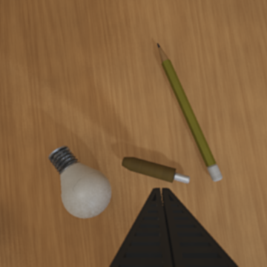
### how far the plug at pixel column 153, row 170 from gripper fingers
about 0.8 in

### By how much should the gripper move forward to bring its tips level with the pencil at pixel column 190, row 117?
about 1.1 in

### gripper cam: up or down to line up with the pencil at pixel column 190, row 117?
up

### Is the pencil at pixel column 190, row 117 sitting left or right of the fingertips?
right

